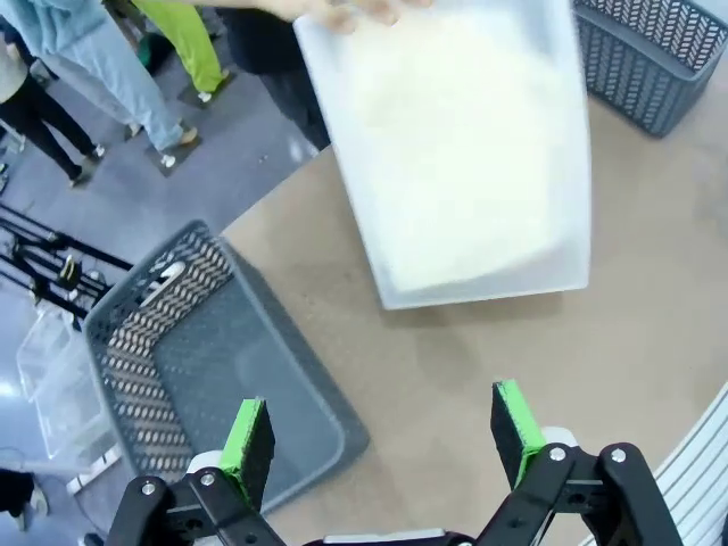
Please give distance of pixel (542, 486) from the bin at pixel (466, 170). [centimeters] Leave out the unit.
27.1
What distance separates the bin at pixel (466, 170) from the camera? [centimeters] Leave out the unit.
31.3
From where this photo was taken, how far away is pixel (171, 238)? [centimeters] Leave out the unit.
43.0
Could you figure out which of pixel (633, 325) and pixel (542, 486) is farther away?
pixel (633, 325)
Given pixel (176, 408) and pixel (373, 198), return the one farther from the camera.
pixel (176, 408)
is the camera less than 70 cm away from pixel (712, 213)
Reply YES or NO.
YES
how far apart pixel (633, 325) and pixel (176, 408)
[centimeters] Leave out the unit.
56.6
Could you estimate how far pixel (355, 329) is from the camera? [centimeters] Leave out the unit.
47.0
